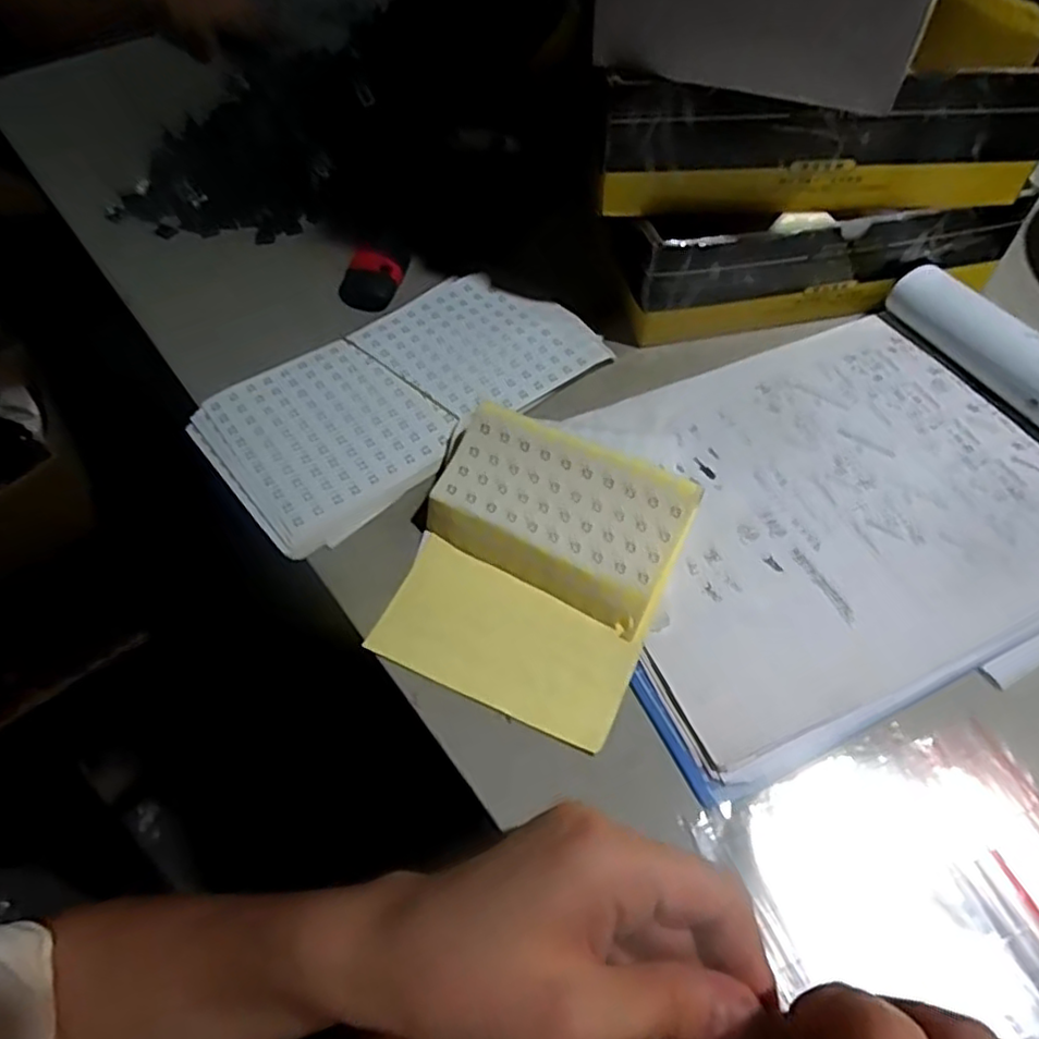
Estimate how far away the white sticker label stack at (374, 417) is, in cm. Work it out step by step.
Endpoints: (249, 514), (558, 305)
Physical size ≈ 23.3 cm
Size in the image = √((558 - 249)² + (514 - 305)²) = 373 px
Focal length ≈ 700 px
Depth = focal length · physical size / size in the image = 700 · 23.3 / 373 = 43.7 cm
